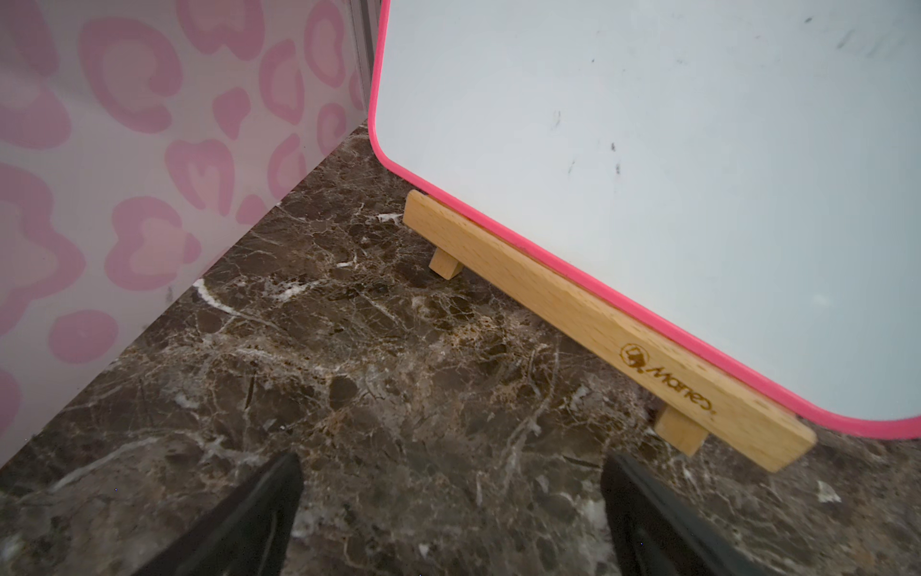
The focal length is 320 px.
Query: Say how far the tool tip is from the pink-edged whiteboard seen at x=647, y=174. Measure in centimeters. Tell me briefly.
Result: The separation between the fingertips and the pink-edged whiteboard seen at x=647, y=174 measures 11 centimeters.
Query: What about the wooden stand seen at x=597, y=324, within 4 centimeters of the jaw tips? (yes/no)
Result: no
